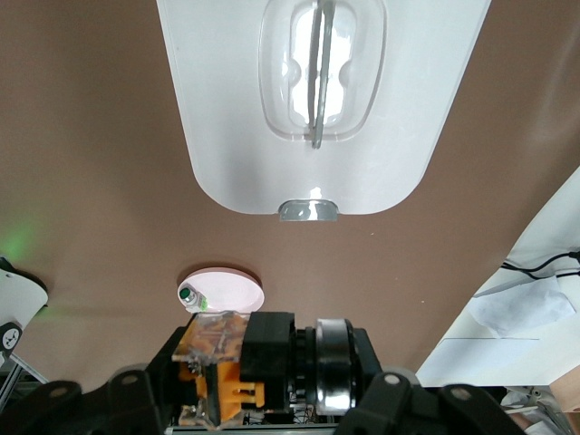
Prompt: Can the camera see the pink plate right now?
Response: Yes

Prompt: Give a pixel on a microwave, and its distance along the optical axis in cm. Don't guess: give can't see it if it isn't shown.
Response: can't see it

